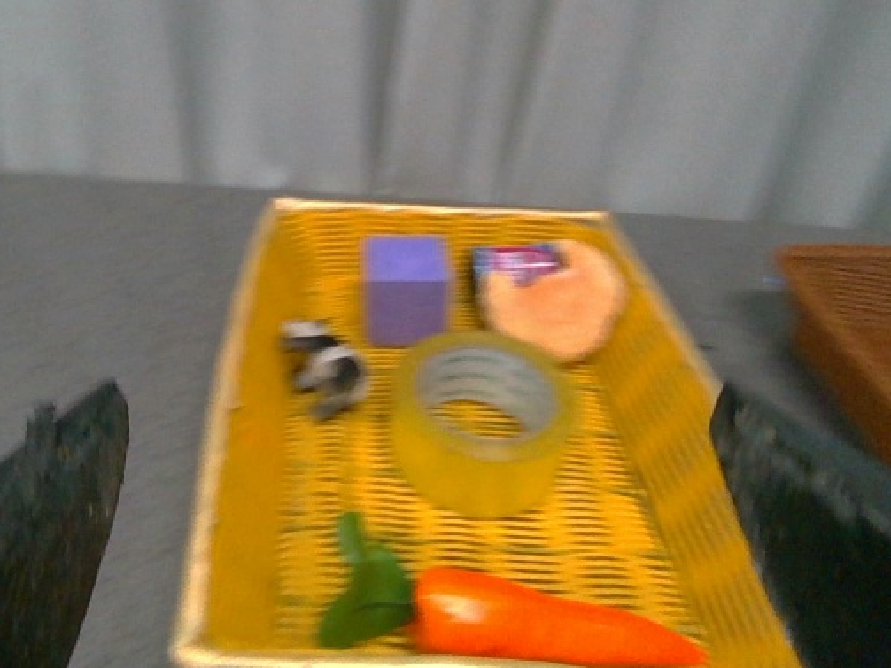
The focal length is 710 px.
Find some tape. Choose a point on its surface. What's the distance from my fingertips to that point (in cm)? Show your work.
Where the fingertips would meet: at (416, 393), depth ≈ 10.2 cm
Tape: at (473, 475), depth ≈ 38.5 cm
Ahead = object depth - fingertip depth = 38.5 - 10.2 = 28.3 cm
Right of the fingertips ≈ 6.0 cm
Down from the fingertips ≈ 9.6 cm
Distance = √(ahead² + right² + down²) = √(28.3² + 6.0² + 9.6²) = 30.5 cm
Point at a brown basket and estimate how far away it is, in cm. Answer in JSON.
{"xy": [851, 289], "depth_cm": 57.2}
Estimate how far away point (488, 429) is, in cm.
46.4
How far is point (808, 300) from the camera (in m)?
0.501
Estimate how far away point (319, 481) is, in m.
0.420
